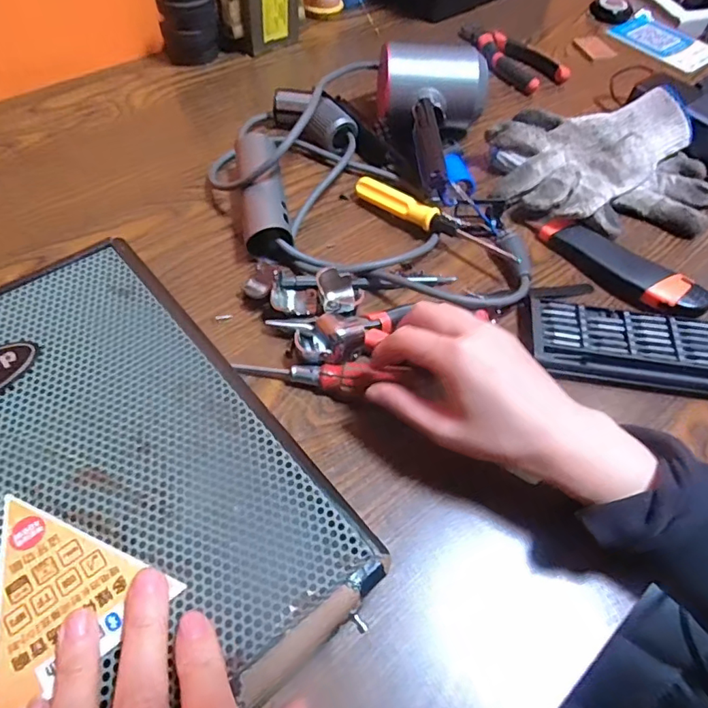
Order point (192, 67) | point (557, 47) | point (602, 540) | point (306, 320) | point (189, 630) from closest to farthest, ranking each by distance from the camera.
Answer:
point (189, 630), point (602, 540), point (306, 320), point (192, 67), point (557, 47)

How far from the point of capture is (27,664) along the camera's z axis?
0.18 metres

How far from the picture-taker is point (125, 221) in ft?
1.45

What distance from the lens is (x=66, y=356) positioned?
0.825ft

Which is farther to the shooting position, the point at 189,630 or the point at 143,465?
the point at 143,465

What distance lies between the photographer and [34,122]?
515 mm

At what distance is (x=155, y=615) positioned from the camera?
0.584 feet

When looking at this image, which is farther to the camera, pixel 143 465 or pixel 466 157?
pixel 466 157

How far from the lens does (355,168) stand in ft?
1.62

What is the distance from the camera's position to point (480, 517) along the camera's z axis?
32.1 cm

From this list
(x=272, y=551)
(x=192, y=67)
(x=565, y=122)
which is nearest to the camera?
(x=272, y=551)

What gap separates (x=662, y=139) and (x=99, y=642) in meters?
0.58

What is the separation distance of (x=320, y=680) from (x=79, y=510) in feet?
0.49

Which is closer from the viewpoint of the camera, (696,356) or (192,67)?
(696,356)

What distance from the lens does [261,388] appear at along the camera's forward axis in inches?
14.07

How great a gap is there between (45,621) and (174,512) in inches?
2.16

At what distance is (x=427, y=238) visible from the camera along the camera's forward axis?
1.452ft

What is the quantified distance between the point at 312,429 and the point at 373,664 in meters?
0.14

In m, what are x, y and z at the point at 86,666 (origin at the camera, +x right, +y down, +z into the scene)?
(-0.088, 0.103, 0.170)

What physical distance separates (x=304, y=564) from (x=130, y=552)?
0.07 m

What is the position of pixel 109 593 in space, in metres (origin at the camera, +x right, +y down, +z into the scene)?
(-0.091, 0.089, 0.191)

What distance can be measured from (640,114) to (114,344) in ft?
1.72

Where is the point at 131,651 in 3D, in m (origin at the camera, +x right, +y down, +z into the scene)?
(-0.074, 0.099, 0.171)
